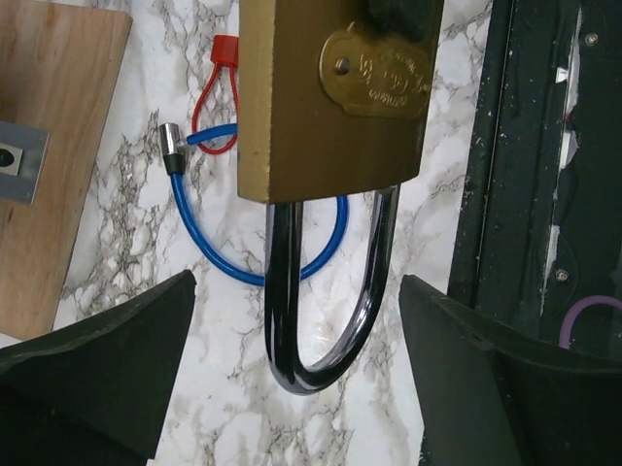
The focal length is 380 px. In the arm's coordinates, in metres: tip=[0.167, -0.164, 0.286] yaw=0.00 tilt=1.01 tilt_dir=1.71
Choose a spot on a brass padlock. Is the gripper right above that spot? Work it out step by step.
Brass padlock: at (335, 86)
Spot straight below the gripper: (364, 283)
Offset right in the picture: about 0.030 m (measured parallel to the ground, though from here the point appears left of the landing spot)
Offset up in the picture: about 0.036 m
Picture right, in the arm's axes = (cos(yaw), sin(yaw)) = (cos(0.00), sin(0.00)) = (1.000, 0.000)
Picture up, in the arm's axes = (-sin(yaw), cos(yaw)) = (0.000, 1.000)
Move = offset right * picture right + offset up * picture up = 0.030 * (1.000, 0.000) + 0.036 * (0.000, 1.000) = (0.030, 0.036) m
Goal = tip + move = (0.167, -0.164) + (0.030, 0.036) = (0.197, -0.128) m
Length of the move = sqrt(0.030^2 + 0.036^2) = 0.047 m
Lined up (within 0.02 m)? 0.047 >= 0.02, so no
